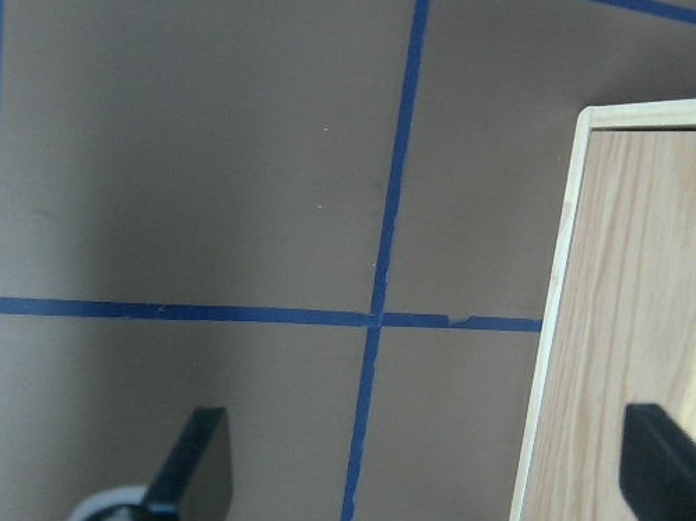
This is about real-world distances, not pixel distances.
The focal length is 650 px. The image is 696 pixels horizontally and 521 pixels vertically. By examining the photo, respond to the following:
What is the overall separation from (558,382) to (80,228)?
1.074 ft

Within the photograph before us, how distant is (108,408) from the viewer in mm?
410

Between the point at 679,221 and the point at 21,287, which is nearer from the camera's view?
the point at 679,221

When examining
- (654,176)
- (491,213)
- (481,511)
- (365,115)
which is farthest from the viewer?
(481,511)

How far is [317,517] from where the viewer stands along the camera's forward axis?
1.513 ft

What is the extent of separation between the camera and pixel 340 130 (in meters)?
0.414

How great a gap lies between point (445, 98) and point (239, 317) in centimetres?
19.5

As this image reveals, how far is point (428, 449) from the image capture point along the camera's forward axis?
0.473 m

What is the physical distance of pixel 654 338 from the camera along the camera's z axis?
14.39 inches

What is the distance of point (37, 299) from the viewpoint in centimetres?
38.9

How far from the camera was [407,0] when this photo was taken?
408 mm

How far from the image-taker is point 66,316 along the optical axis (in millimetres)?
394

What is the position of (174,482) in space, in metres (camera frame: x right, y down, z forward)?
(-0.030, 0.038, 0.113)

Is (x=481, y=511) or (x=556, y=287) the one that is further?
(x=481, y=511)

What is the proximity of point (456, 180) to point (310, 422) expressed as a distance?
0.628ft

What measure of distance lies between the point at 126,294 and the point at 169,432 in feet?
0.311

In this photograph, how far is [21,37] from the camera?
36.1 centimetres

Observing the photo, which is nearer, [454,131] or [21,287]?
[21,287]

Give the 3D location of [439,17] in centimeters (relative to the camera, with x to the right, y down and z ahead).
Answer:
(5.8, -15.5, 41.5)

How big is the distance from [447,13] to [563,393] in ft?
0.871

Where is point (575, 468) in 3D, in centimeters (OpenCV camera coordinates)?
(15.1, 13.8, 42.6)

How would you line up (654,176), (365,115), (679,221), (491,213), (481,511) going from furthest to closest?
(481,511) → (491,213) → (365,115) → (654,176) → (679,221)

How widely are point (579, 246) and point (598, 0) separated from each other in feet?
0.553
